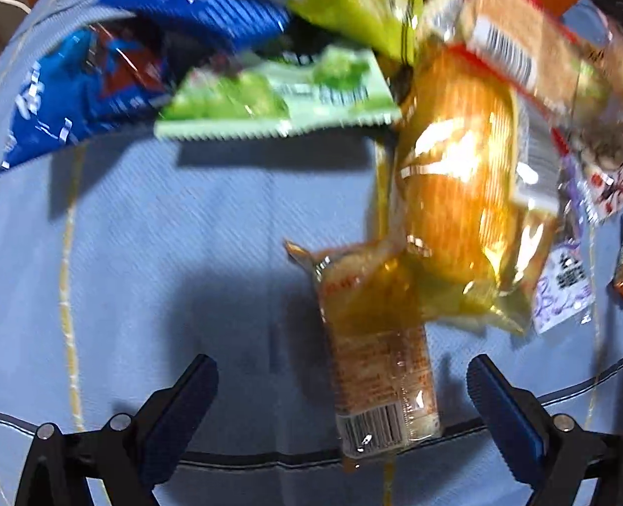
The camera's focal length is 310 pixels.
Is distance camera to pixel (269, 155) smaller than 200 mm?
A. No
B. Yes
B.

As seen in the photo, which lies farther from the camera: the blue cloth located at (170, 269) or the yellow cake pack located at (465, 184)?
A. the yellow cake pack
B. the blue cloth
B.

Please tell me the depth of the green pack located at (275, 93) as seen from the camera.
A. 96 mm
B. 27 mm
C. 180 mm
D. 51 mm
A.

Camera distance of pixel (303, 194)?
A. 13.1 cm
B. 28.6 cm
A.

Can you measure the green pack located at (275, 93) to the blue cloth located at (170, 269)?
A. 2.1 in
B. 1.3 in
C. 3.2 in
C.

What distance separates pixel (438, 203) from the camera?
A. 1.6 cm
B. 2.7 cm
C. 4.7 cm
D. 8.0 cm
D.

